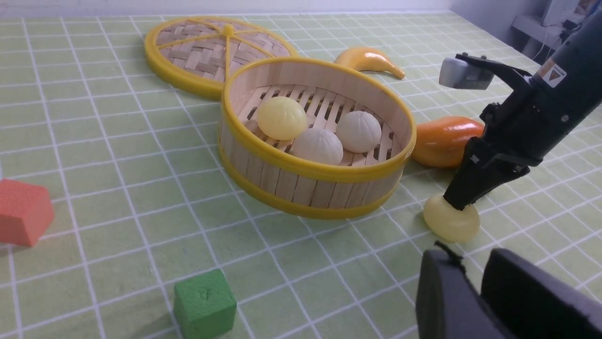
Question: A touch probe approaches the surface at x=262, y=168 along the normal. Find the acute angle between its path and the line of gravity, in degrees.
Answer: 88

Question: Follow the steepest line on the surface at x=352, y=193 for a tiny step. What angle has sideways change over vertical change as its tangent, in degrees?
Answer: 1

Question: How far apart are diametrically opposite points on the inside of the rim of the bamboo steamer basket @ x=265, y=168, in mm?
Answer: 216

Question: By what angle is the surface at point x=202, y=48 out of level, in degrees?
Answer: 9

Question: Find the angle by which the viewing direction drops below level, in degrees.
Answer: 39

